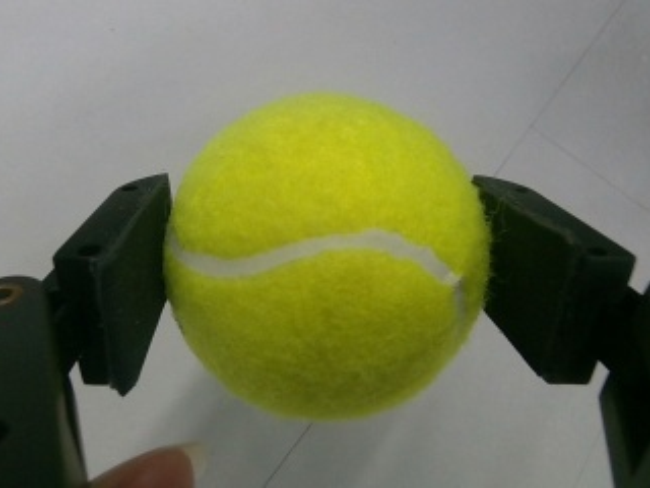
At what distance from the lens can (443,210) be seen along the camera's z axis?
3.43 inches

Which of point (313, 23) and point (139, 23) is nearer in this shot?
point (139, 23)

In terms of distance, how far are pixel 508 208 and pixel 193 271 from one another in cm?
6.7

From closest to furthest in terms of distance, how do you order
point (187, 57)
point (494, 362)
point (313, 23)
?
point (494, 362)
point (187, 57)
point (313, 23)

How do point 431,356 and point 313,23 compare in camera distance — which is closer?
point 431,356

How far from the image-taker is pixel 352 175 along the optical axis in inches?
3.21

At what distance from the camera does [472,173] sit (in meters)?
0.214

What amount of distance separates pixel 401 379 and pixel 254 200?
0.044 m

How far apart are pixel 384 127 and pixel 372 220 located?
2.2cm

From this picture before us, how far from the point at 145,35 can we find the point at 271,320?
187 millimetres

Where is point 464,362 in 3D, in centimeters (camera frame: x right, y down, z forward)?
(5.5, 4.7, 18.0)

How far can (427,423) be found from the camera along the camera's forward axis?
0.168 metres

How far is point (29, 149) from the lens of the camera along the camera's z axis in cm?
17.3

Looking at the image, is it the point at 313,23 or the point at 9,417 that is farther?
the point at 313,23

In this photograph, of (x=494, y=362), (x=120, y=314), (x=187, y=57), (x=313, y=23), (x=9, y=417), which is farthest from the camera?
(x=313, y=23)

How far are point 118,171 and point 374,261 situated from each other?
0.464ft

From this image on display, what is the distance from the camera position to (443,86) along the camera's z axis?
0.762 ft

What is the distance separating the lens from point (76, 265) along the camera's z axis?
0.070 meters

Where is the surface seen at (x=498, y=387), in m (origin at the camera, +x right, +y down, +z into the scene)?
(0.068, 0.057, 0.180)

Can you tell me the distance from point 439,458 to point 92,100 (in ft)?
0.674

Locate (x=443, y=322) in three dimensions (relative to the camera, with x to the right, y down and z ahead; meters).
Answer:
(0.023, 0.015, 0.086)

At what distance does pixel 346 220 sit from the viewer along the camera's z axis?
79 mm

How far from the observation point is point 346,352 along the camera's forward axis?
8.1cm
